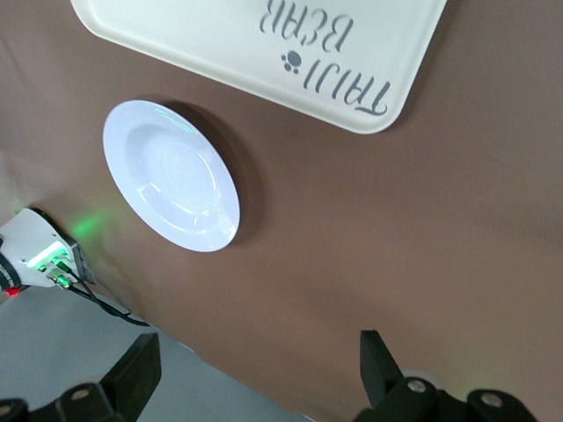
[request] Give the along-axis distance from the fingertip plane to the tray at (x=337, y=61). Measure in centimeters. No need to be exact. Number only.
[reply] 15
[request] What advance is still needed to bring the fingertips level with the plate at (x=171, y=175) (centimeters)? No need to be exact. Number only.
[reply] 32
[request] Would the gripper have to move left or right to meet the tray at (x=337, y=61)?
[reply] right
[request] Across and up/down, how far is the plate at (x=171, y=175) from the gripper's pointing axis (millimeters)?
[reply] left: 142, then up: 75
